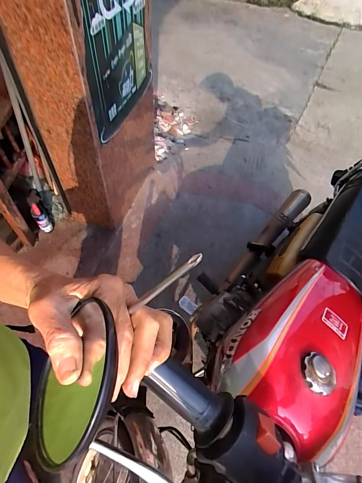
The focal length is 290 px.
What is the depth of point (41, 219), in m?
1.401
